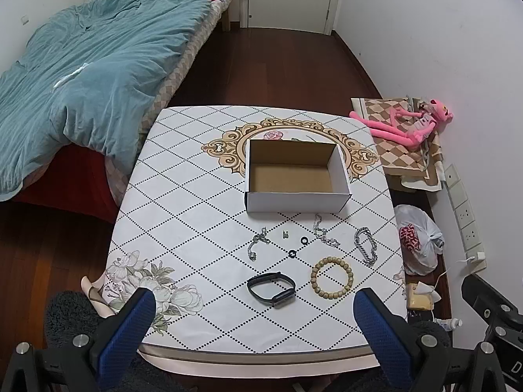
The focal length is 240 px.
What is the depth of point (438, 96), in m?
0.727
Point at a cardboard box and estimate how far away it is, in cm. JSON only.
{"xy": [291, 176], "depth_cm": 48.2}
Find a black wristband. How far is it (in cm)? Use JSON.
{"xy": [267, 277], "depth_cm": 38.2}
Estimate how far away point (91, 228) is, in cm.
88.3
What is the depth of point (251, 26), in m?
1.865
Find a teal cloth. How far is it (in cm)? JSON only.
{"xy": [132, 36], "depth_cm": 59.9}
